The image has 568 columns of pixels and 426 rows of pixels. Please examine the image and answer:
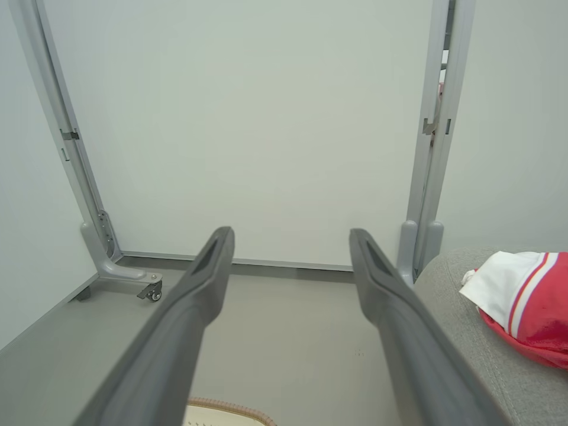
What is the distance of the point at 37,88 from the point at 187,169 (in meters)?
0.404

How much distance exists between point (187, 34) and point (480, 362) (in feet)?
2.726

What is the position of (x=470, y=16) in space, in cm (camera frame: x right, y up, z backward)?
(38.5, 40.6, -58.4)

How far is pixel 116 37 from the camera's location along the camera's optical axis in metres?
0.720

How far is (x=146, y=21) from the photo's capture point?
0.693 m

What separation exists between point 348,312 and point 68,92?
100.8cm

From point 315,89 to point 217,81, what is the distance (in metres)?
0.246

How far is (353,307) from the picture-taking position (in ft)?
2.682

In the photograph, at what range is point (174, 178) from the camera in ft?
2.842

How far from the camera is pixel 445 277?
0.431 metres

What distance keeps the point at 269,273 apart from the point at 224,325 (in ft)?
0.833

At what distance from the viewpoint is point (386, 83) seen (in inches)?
26.16

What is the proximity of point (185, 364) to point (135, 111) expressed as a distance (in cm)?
88.7

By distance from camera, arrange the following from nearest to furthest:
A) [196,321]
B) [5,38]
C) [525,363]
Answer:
[196,321] < [525,363] < [5,38]

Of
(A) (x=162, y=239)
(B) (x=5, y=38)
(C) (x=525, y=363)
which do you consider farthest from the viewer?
(A) (x=162, y=239)

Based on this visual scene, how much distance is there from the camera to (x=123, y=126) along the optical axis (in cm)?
82.4

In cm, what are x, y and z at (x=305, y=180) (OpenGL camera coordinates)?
(5.7, 9.0, -79.3)

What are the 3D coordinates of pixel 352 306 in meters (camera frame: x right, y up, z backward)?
(0.192, -0.264, -0.823)

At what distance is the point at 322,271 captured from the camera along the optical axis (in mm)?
979

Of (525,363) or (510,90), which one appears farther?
(510,90)

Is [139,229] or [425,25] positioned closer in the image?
[425,25]

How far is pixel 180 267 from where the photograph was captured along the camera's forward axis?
1035 millimetres

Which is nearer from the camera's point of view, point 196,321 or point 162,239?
point 196,321
